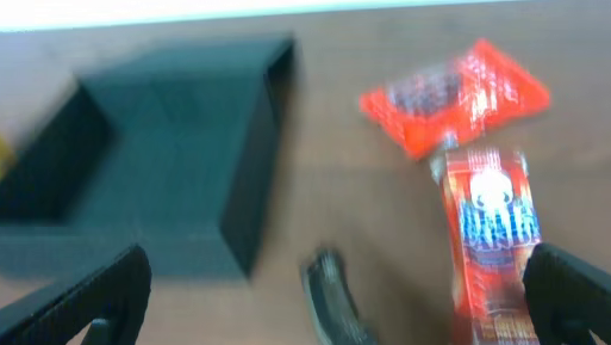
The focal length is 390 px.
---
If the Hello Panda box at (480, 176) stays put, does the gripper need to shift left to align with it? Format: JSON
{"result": false}
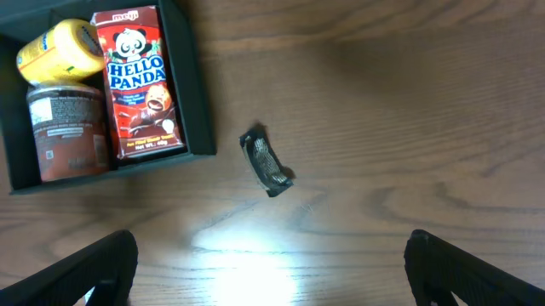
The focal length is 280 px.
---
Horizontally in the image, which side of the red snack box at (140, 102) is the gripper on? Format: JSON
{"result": "right"}
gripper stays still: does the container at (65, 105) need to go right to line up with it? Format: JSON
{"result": true}
